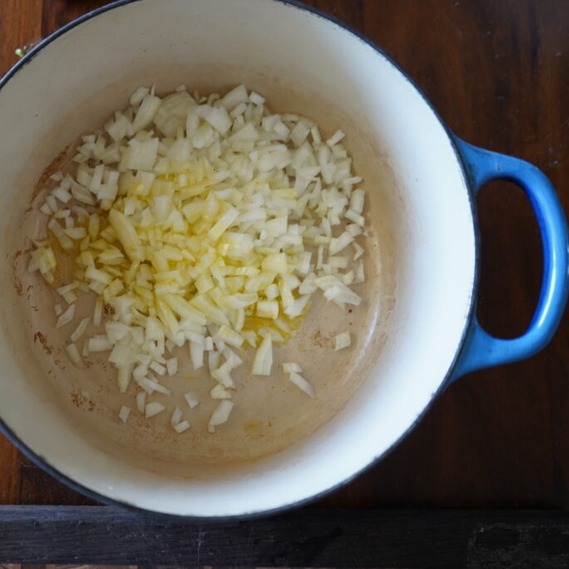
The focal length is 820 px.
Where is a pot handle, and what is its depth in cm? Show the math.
Location: (552, 262)
Edges: (518, 359), (524, 162)
Span in the image = √((524 − 518)² + (359 − 162)²) = 197 px
Real span ≈ 9.6 cm
Distance = focal length × real span / span in the image = 820 × 9.6 / 197 = 40.0 cm
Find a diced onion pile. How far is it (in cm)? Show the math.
Location: (201, 242)
Edges: (68, 346), (341, 134)
Span in the image = √((341 − 68)² + (346 − 134)²) = 346 px
Real span ≈ 19.9 cm
Distance = focal length × real span / span in the image = 820 × 19.9 / 346 = 47.2 cm
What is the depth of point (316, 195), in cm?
47.9
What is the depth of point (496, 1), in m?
0.483
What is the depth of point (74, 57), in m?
0.440
